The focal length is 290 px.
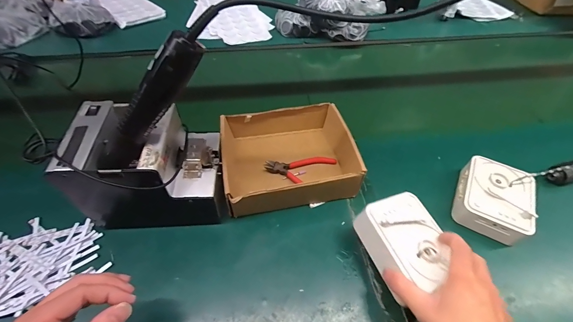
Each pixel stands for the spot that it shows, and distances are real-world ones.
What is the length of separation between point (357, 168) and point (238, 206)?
197 millimetres

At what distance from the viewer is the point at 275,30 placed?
0.86 m

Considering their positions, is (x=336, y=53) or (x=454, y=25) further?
(x=454, y=25)

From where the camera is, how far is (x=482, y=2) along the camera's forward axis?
3.389ft

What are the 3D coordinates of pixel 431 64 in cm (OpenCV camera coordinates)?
(54.8, -36.5, 107.9)

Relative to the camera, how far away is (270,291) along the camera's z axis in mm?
388

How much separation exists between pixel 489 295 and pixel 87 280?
39.4 centimetres

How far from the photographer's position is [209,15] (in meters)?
0.27

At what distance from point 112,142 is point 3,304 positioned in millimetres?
257

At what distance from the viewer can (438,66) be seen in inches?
42.66

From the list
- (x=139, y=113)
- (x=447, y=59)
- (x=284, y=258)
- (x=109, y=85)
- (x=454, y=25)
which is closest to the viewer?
(x=139, y=113)

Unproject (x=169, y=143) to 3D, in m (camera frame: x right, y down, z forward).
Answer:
(-0.155, -0.023, 0.375)

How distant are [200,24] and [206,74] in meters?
0.52

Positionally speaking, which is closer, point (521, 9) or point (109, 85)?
point (109, 85)

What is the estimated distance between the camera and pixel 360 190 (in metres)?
0.49

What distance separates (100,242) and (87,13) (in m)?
0.70

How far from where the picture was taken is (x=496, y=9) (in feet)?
3.25

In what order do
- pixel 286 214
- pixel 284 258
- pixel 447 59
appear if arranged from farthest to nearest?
pixel 447 59 → pixel 286 214 → pixel 284 258

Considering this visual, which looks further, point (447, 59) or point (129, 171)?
point (447, 59)

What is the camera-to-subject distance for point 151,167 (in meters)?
0.34

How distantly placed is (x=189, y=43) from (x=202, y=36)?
0.59m

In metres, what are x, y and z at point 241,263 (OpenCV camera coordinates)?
(-0.065, 0.147, 0.410)

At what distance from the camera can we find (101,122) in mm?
383
